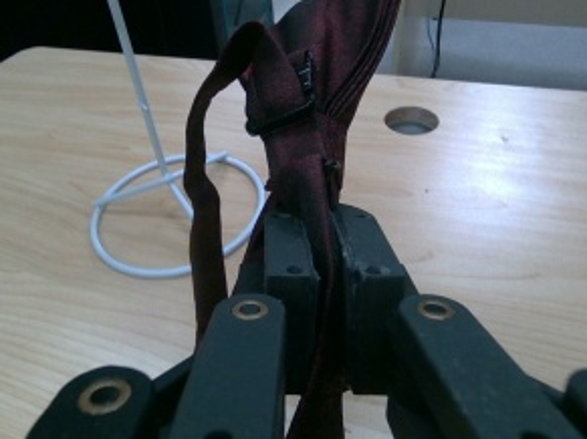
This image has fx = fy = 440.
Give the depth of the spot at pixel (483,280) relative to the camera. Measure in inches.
10.9in
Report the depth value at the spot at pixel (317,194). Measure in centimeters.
9.5cm
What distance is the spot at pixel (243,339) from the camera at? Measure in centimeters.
6.4cm
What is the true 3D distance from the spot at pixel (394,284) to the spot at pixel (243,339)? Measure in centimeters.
2.9cm
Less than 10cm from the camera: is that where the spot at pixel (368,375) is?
Yes
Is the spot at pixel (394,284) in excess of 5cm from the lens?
Yes
